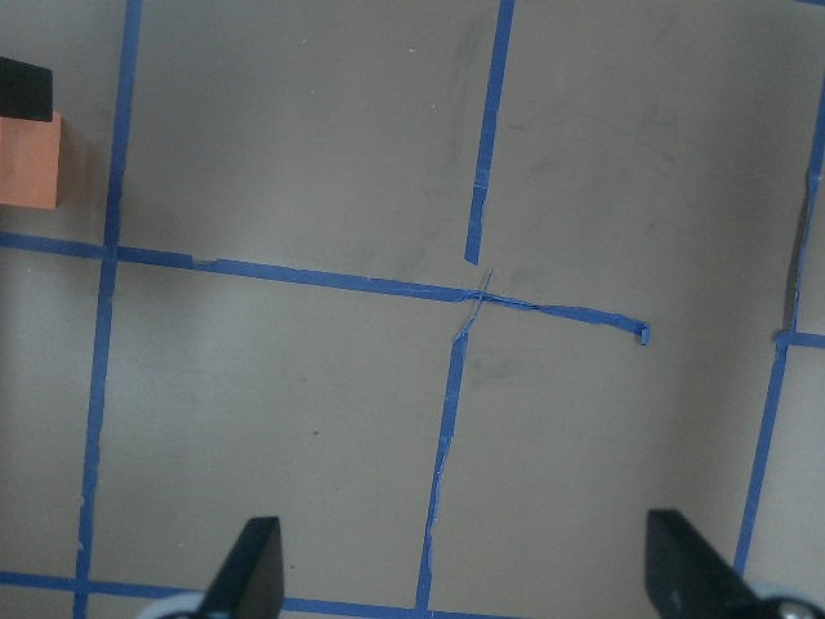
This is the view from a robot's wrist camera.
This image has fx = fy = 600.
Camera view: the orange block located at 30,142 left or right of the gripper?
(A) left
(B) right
A
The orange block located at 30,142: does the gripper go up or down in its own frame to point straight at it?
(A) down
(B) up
B
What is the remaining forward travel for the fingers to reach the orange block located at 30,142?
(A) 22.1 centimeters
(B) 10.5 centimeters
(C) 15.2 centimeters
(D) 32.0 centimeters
A
